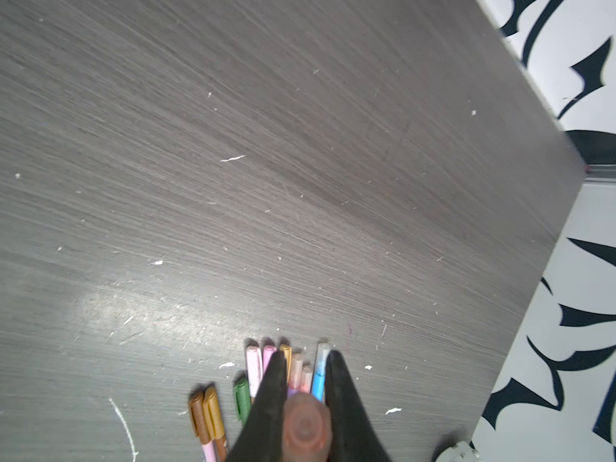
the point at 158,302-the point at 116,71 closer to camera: the point at 116,71
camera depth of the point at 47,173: 20 centimetres
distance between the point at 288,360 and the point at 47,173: 29 centimetres
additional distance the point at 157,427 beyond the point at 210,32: 5 centimetres
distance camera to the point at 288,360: 32 centimetres
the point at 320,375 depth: 34 centimetres
